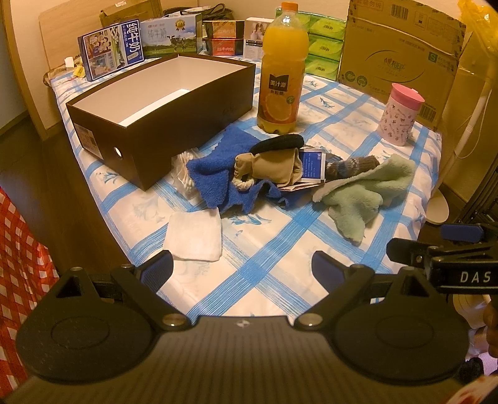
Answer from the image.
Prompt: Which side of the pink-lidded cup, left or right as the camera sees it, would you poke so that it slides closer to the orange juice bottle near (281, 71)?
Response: Right

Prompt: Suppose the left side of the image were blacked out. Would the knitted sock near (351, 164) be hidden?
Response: No

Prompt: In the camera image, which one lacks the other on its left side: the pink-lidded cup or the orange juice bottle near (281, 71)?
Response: The orange juice bottle

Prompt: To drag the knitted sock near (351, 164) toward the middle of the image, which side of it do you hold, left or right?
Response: Left

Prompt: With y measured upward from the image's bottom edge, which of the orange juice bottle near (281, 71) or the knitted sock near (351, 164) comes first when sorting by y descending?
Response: The orange juice bottle

